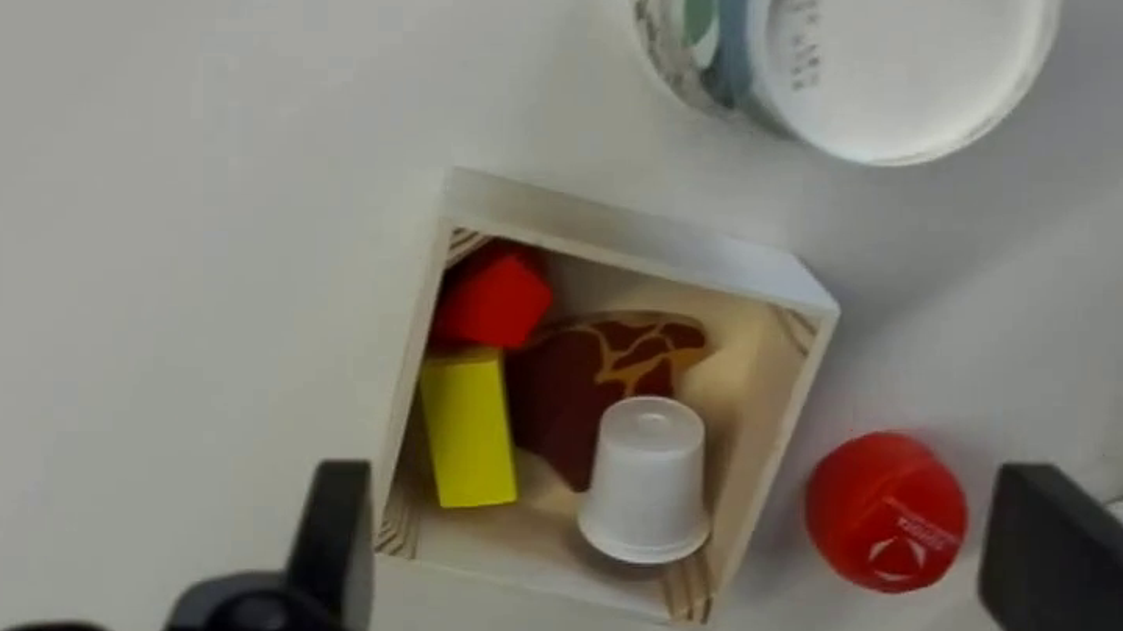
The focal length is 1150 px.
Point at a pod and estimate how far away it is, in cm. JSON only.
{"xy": [647, 478], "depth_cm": 40.4}
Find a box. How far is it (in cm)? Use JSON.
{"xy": [634, 233], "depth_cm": 39.0}
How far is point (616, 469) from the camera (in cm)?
40.9
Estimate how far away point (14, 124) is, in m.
0.410
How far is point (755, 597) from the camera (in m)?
0.487
